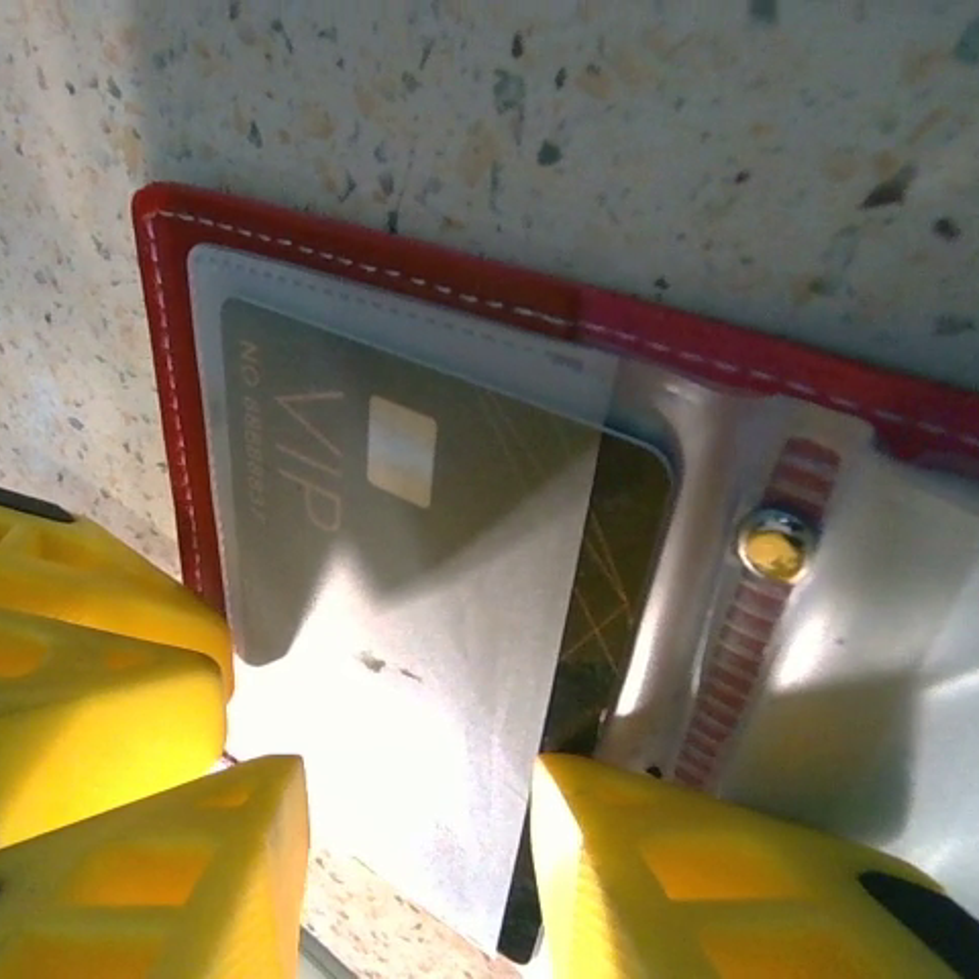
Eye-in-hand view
Measured from the fingertips, the brass snap located at (774, 543) is 5.0 cm away.
The arm brings its fingertips to the dark card located at (366, 490) by translating the gripper 0.6 cm left, 3.2 cm up and 1.6 cm forward.
